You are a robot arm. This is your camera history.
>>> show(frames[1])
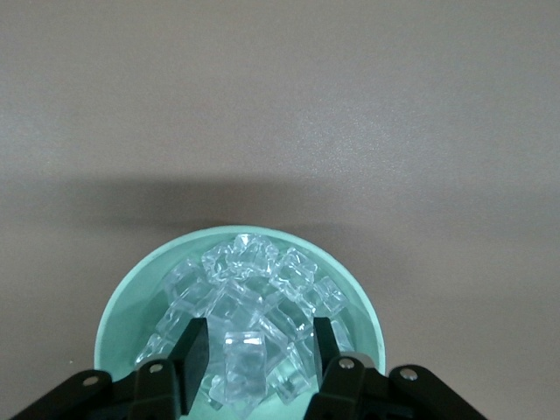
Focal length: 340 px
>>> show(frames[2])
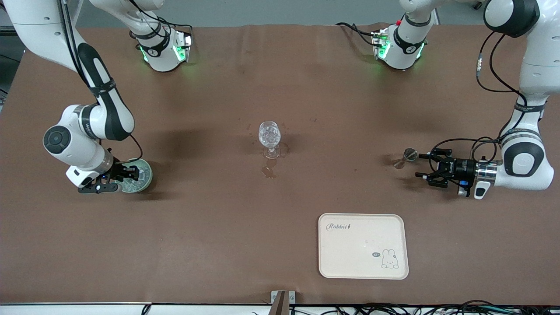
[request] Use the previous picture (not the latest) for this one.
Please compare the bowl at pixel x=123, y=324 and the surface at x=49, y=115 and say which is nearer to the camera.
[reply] The bowl at pixel x=123, y=324, I think.
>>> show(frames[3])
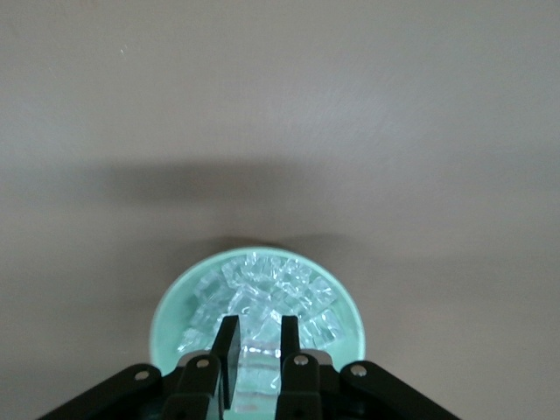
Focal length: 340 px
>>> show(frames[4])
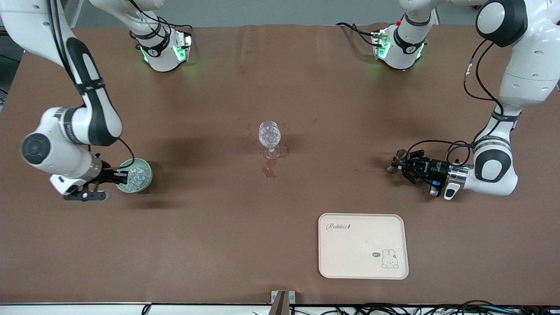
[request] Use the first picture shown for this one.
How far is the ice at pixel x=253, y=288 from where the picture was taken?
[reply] 18 centimeters, roughly.
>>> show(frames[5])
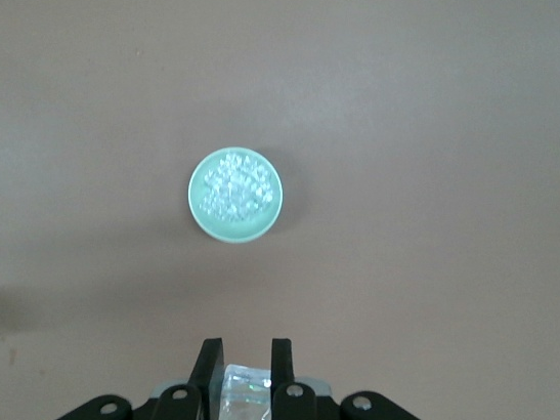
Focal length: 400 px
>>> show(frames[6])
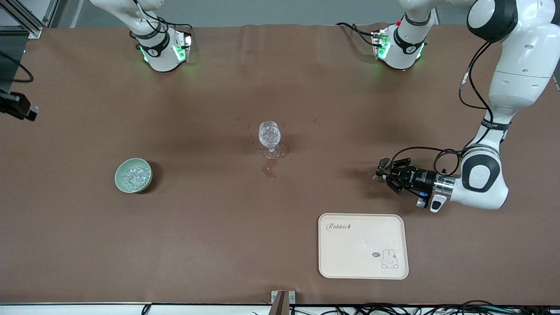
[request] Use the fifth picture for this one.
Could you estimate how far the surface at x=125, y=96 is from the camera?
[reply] I'd estimate 59 centimeters.
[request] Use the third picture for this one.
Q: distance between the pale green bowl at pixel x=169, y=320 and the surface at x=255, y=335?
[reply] They're about 6 centimeters apart.
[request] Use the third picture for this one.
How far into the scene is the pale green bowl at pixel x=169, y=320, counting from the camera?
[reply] Estimated at 23 centimeters.
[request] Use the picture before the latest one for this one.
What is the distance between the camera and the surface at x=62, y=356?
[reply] Its depth is about 65 centimeters.
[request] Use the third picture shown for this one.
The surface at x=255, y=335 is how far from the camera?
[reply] I'd say 23 centimeters.
